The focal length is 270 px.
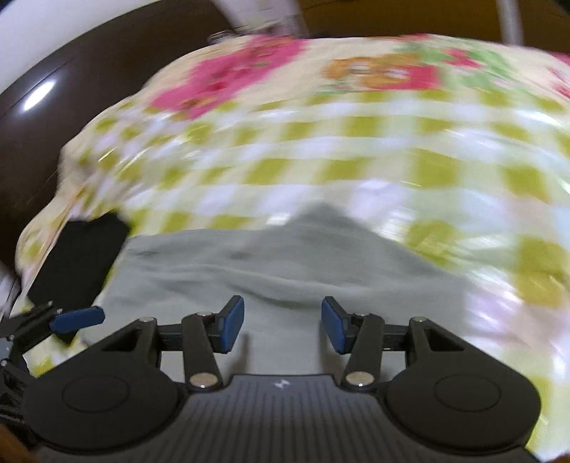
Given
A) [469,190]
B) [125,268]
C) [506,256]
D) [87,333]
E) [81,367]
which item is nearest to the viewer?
[81,367]

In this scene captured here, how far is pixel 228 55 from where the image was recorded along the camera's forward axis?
818mm

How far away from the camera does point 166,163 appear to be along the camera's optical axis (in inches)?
18.58

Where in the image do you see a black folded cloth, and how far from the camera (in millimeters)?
(78, 256), 376 millimeters

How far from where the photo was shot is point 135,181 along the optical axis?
0.470 m

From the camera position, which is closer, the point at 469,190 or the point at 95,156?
the point at 469,190

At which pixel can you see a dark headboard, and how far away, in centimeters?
(71, 107), 60.8 centimeters

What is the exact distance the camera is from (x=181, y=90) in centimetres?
70.5

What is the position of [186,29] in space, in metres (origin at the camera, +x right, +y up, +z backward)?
(-0.440, 0.998, -0.892)

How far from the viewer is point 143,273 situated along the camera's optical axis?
288 millimetres

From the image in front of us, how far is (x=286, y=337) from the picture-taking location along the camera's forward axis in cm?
18.5

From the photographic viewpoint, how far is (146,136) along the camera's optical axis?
599mm

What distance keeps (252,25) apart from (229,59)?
76.1cm

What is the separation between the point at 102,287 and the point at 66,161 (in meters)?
0.523

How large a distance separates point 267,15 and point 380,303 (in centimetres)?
200.8

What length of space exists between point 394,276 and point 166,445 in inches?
6.74

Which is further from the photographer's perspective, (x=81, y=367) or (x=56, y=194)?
(x=56, y=194)

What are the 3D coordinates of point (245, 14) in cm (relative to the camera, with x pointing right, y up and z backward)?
(-21.3, 139.3, -117.6)

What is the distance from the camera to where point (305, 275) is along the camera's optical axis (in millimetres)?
206
